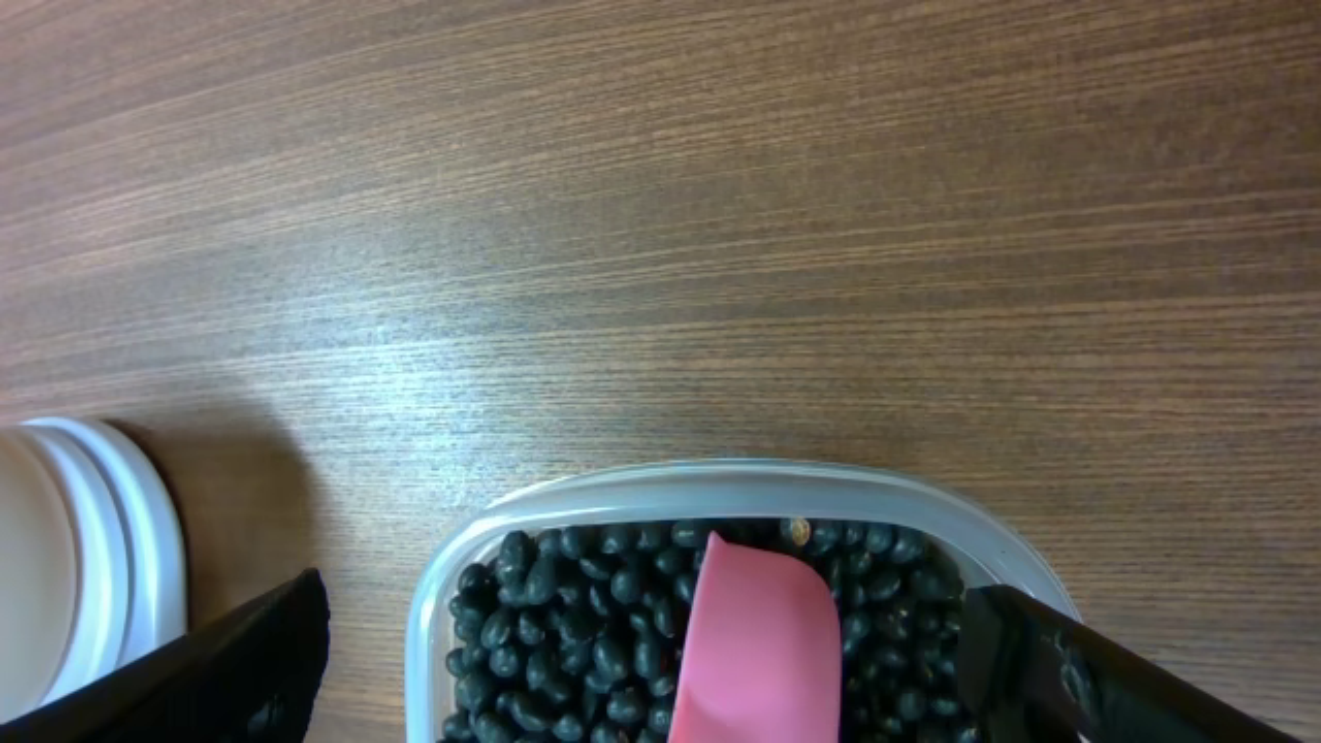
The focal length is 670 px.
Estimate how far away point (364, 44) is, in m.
0.294
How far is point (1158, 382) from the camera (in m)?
0.190
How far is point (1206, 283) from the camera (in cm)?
18.8
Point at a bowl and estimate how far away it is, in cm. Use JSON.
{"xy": [717, 488], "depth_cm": 15.6}
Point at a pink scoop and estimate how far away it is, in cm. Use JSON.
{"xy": [758, 677], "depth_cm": 14.2}
